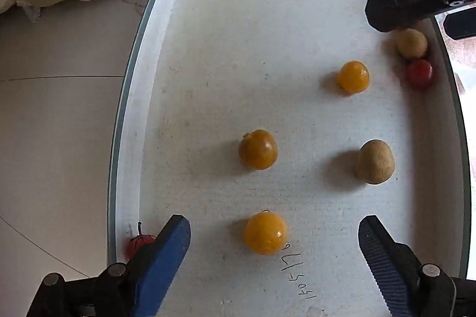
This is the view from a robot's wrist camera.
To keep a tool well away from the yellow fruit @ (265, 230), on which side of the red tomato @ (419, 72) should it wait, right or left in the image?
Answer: right
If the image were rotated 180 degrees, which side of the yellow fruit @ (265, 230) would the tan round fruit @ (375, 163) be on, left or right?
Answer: left
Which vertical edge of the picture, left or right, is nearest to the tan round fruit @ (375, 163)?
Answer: right
